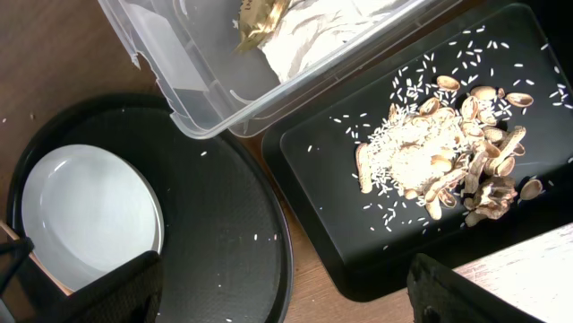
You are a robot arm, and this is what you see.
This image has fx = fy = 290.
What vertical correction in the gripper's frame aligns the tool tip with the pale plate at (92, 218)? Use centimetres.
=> Shift 14.1 centimetres down.
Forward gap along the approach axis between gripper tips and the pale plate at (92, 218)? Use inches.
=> 8.7 inches forward.
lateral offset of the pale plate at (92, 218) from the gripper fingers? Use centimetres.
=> 23.7 centimetres to the left, roughly.
